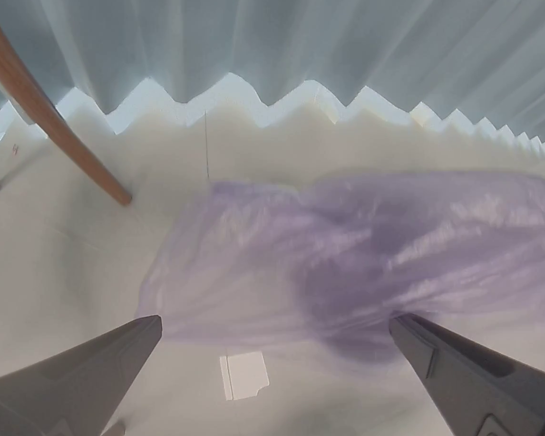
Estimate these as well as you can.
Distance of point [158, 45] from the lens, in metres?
0.362 metres
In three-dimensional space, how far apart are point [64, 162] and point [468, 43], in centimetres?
94.7 centimetres
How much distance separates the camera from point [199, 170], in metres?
0.494 metres
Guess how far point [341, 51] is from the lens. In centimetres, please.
48.6 centimetres
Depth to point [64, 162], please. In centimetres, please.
42.2 centimetres
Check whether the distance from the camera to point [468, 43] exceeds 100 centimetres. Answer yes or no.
no
